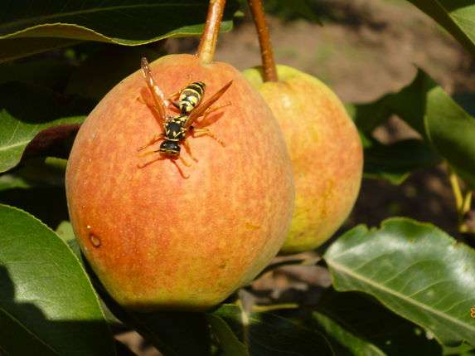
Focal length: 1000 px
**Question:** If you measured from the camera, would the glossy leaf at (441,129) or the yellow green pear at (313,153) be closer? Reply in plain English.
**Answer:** The yellow green pear, it seems.

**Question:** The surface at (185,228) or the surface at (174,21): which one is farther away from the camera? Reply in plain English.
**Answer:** The surface at (174,21) is further.

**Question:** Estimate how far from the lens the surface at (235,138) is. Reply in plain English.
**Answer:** About 7.2 inches from the camera.

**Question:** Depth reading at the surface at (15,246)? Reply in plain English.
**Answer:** Somewhere near 7.6 inches.

